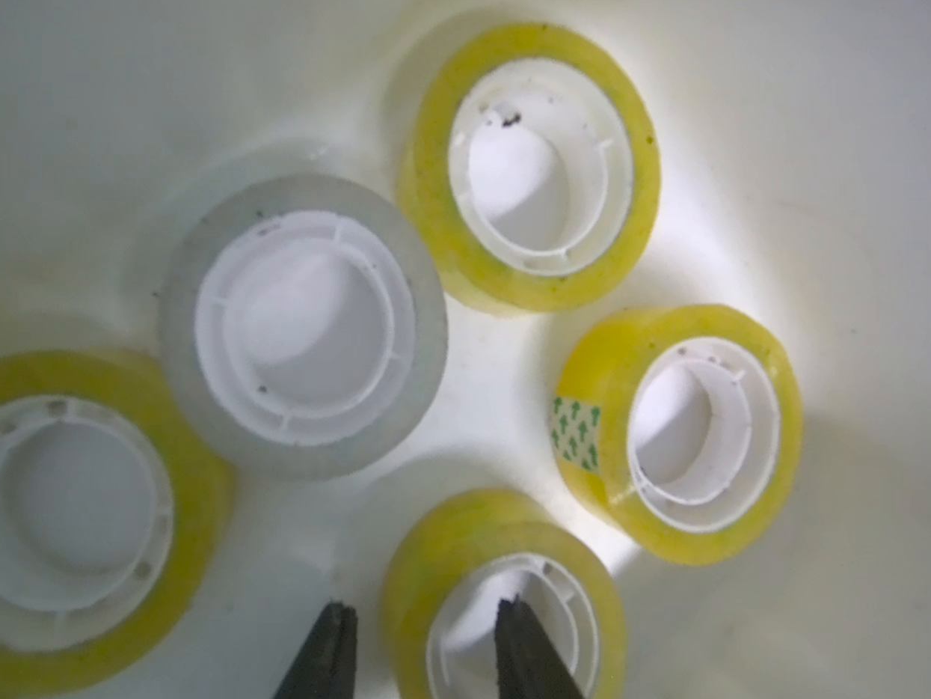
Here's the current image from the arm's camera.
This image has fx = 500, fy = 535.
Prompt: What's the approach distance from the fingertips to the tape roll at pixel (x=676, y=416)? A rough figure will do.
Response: 0.03 m

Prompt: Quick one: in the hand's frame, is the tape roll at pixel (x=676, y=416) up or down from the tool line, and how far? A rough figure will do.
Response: 0.02 m up

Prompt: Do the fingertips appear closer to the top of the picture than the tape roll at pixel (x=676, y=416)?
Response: no

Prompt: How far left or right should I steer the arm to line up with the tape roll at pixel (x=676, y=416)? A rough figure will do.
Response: 0.06 m right

